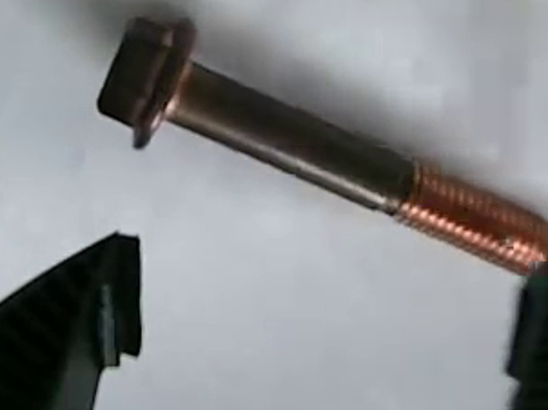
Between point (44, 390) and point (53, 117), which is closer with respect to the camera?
point (44, 390)

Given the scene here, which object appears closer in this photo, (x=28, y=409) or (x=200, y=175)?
(x=28, y=409)

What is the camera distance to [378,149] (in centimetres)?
12.7

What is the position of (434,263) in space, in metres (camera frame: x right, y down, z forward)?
(0.028, 0.010, 0.147)

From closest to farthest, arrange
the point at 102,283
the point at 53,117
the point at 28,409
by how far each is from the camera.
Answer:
the point at 28,409
the point at 102,283
the point at 53,117

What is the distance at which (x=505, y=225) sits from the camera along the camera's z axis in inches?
5.11

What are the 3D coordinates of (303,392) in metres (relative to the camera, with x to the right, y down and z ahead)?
(0.006, 0.039, 0.175)

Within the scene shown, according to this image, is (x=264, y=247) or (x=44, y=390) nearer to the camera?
(x=44, y=390)

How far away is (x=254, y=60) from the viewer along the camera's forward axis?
0.417 feet

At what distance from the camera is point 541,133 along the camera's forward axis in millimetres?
128

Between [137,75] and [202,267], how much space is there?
50mm

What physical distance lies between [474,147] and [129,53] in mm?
55

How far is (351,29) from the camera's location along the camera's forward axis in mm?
121

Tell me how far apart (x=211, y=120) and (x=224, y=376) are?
7.3 cm

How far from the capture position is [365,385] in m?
0.17

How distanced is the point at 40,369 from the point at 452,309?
80mm

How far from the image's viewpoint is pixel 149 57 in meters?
0.12

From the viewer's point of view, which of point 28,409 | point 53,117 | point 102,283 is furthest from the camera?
point 53,117

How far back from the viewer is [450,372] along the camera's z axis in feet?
0.54

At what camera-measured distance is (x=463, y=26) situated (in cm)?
11.9

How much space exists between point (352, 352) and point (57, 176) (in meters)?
0.07

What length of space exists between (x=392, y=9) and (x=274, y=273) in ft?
0.19

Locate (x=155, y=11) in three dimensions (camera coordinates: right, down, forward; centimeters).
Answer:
(-1.8, -3.0, 12.4)
